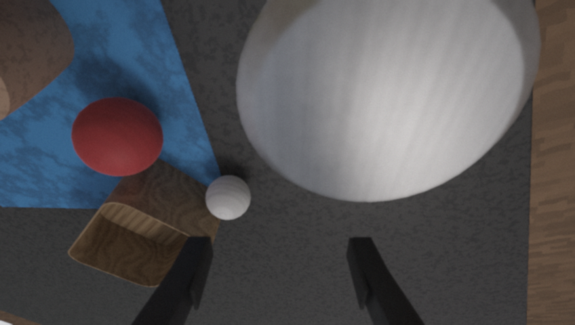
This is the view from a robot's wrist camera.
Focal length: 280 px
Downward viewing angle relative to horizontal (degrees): 47 deg
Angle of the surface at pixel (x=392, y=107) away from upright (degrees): 90 deg
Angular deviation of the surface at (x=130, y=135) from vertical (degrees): 28 deg
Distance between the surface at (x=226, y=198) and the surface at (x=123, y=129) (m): 0.09 meters
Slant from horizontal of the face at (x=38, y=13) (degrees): 83 deg
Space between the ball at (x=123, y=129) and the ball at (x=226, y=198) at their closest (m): 0.05 meters
